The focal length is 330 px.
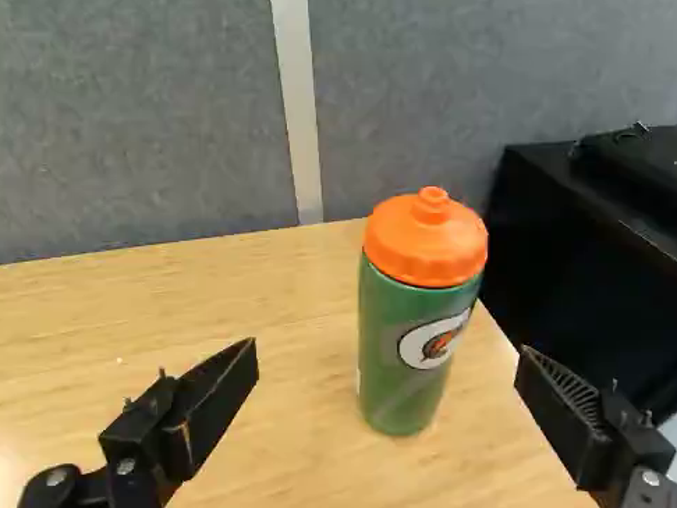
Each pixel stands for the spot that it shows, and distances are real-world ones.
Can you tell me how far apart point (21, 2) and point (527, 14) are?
1.930ft

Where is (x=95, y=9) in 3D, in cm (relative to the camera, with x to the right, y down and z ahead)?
(-24.5, -24.9, 38.3)

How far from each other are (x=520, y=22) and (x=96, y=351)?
0.678 m

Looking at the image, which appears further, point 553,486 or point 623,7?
point 623,7

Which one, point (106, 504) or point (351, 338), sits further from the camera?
point (351, 338)

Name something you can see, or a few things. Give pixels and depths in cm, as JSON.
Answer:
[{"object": "green bottle", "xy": [400, 376], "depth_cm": 22.0}, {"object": "grey partition", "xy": [109, 96], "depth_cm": 43.2}]

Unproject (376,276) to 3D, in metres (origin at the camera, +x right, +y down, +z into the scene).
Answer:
(0.021, 0.013, 0.180)

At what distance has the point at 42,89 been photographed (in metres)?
0.416

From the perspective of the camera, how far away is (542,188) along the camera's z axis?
1.616ft

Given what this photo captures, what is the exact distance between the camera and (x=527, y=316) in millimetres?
578

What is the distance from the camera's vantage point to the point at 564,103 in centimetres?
55.2

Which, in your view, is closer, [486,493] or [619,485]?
[619,485]

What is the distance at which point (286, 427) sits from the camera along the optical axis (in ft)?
1.008

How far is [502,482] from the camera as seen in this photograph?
10.02 inches

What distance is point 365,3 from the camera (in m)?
0.421

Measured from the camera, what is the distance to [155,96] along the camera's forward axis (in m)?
0.441

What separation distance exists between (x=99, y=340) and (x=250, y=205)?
0.261m

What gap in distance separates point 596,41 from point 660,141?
19.2 centimetres
